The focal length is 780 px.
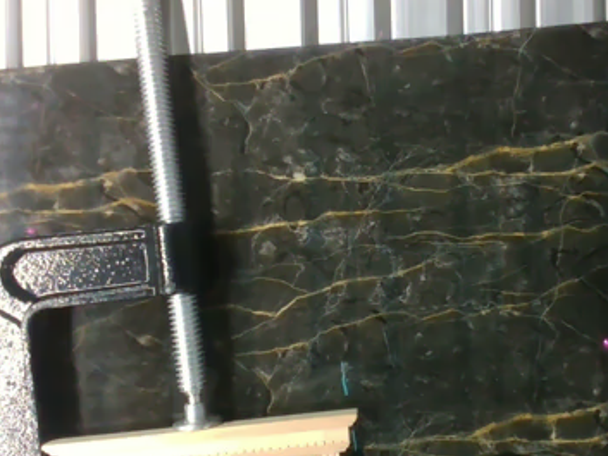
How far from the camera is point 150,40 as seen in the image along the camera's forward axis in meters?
0.422

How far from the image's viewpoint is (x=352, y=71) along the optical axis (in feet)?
1.402

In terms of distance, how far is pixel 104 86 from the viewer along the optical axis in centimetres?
43.9

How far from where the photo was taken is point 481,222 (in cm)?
41.8

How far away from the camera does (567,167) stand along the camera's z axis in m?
0.415

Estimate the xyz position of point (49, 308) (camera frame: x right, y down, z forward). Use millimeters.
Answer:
(-132, 43, 426)

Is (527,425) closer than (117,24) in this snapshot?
Yes

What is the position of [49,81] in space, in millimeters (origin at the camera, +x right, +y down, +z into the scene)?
(-136, -79, 442)

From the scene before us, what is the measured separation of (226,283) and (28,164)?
0.406 ft

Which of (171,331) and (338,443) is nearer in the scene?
(338,443)

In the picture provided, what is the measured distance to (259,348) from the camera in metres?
0.428

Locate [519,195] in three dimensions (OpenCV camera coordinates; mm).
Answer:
(118, -18, 417)

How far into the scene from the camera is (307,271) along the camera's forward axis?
1.399 ft

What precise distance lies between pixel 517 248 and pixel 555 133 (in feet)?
0.219

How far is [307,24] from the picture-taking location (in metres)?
0.433

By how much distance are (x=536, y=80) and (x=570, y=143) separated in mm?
40

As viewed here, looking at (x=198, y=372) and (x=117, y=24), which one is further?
(x=117, y=24)

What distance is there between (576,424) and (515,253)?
0.099m

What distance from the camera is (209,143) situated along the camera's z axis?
43.3 cm

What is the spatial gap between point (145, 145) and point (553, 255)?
230mm

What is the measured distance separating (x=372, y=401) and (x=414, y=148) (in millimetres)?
140
